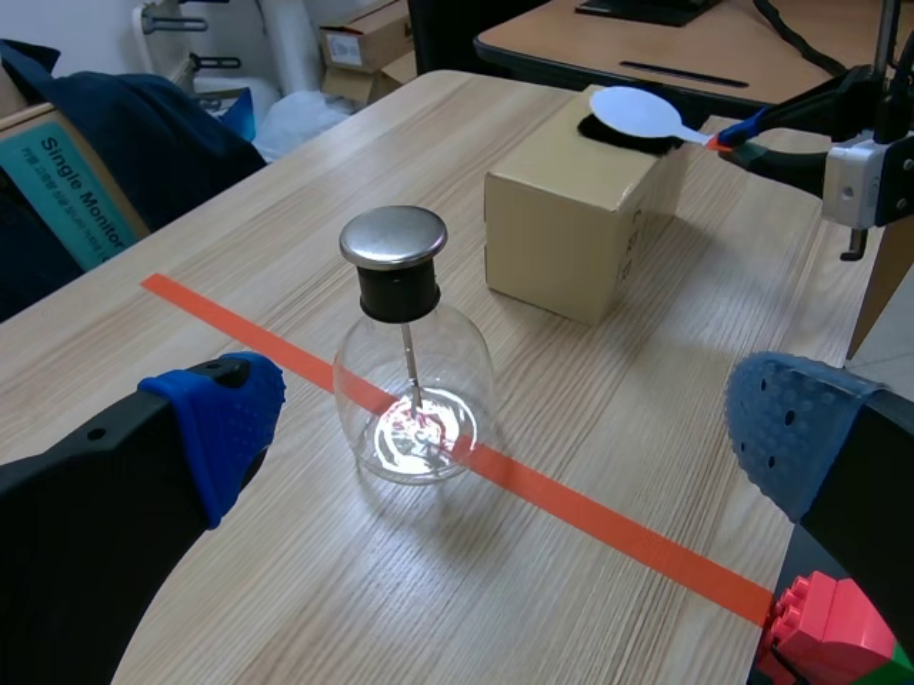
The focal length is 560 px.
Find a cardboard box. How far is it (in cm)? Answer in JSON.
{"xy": [579, 206], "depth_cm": 36.0}
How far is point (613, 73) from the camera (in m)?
0.737
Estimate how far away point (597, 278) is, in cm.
39.0
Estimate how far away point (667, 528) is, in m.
0.309
